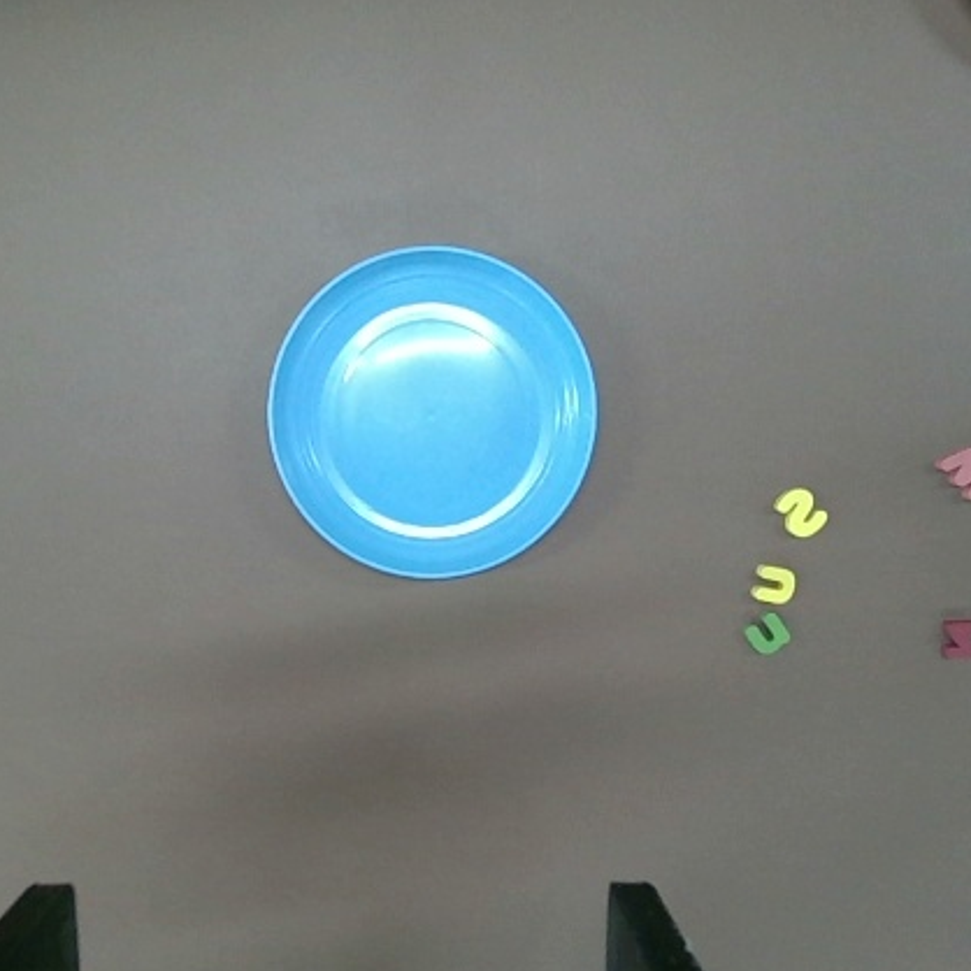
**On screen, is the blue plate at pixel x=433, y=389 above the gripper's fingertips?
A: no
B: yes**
B: yes

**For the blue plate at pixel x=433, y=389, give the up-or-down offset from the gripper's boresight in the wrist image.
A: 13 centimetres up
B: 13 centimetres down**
A: 13 centimetres up

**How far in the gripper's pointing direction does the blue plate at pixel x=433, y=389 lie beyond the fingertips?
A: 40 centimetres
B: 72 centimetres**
A: 40 centimetres

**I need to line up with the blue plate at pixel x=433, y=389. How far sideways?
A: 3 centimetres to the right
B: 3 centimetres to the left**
A: 3 centimetres to the right

